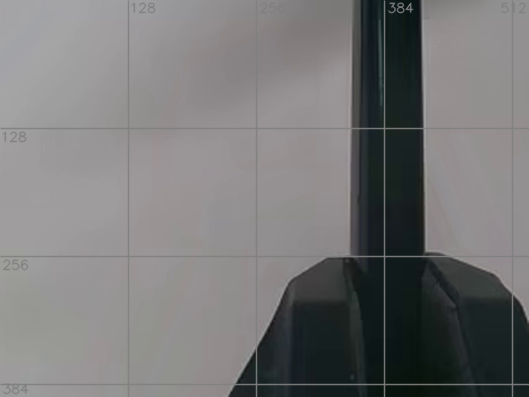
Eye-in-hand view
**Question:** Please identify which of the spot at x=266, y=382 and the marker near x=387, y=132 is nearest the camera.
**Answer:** the spot at x=266, y=382

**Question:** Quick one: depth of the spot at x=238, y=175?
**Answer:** ~176 millimeters

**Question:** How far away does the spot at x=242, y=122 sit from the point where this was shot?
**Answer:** ~183 millimeters

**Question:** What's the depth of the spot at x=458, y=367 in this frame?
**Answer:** ~69 millimeters

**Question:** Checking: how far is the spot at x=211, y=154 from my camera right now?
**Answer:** ~183 millimeters

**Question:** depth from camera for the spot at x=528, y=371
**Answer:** ~67 millimeters

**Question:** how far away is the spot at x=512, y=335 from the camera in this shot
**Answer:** ~70 millimeters

